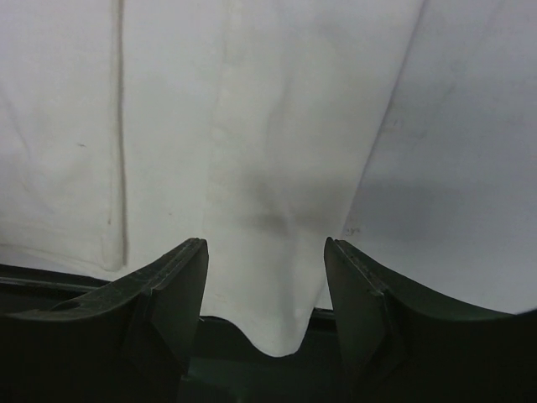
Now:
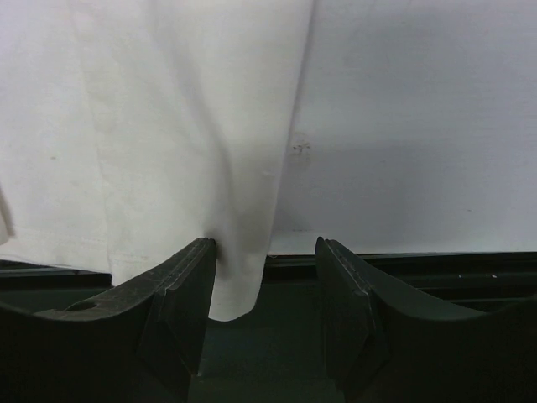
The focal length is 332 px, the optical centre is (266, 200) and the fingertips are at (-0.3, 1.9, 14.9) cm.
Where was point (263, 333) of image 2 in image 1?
[301, 374]
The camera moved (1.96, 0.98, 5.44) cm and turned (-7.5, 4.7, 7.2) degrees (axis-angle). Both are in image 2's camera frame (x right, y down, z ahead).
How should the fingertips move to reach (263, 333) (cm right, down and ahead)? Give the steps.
Match in image 1: (301, 374)
Lens distortion: small
With the camera's turn undone = (301, 374) rotated by (7.5, -4.7, -7.2) degrees = (290, 317)
Parallax in x = 290 - 263 = 27 px
Pixels from centre = 290 - 266 = 24 px
Depth = (focal length * move right - pixels from centre * move ahead) / parallax = (332 * 1.96 - 24 * 5.44) / 27 = (650.72 - 130.56) / 27 = 520.16 / 27 = 19.3 cm
Right of the camera = (x - centre x) * depth / focal length = (263 - 266) * 19.3 / 332 = -0.2 cm
Down from the camera = (y - centre y) * depth / focal length = (333 - 200) * 19.3 / 332 = 7.7 cm
From the fingertips = (right, down, depth) - fingertips = (-0.2, 7.7, 19.3) - (-0.3, 1.9, 14.9) = (0.1, 5.8, 4.4) cm
Between the fingers? no
